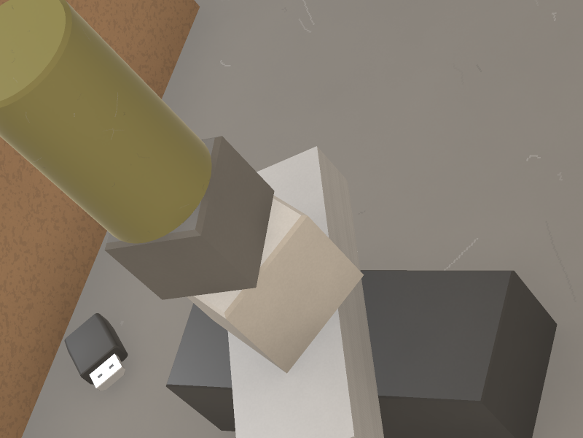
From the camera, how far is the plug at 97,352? I'd estimate 66.7 centimetres.
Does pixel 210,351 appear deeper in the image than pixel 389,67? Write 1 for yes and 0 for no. 0
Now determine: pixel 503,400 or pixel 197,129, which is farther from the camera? Pixel 197,129 is more distant.
